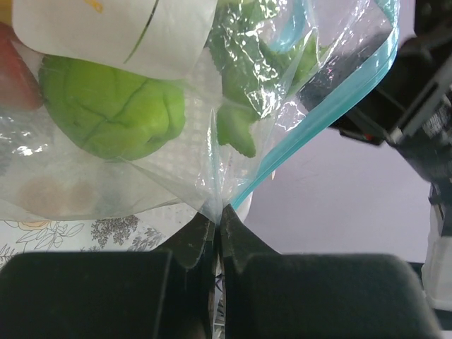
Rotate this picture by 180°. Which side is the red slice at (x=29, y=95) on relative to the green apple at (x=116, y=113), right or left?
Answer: right
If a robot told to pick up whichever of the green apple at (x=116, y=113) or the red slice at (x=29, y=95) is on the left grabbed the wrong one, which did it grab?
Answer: the green apple
